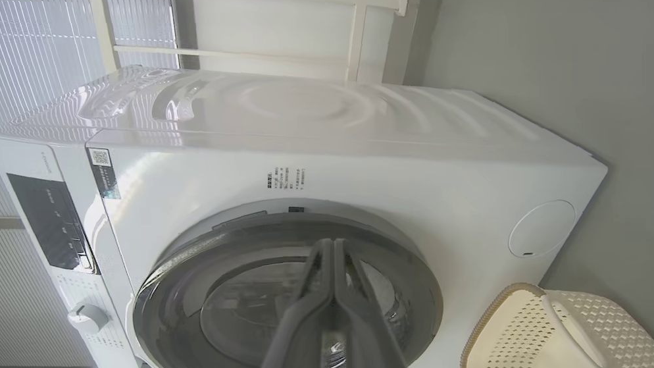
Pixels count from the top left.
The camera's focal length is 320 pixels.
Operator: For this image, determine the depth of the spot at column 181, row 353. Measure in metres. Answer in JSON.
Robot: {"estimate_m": 0.480}
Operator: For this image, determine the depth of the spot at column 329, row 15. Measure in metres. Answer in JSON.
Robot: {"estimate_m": 1.028}
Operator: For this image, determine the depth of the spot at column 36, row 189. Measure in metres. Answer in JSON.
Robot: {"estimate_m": 0.368}
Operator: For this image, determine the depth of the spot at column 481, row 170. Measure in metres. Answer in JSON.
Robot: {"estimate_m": 0.402}
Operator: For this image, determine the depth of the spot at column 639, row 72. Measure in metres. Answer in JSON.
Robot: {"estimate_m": 0.423}
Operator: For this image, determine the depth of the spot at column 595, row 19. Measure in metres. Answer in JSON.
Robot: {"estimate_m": 0.497}
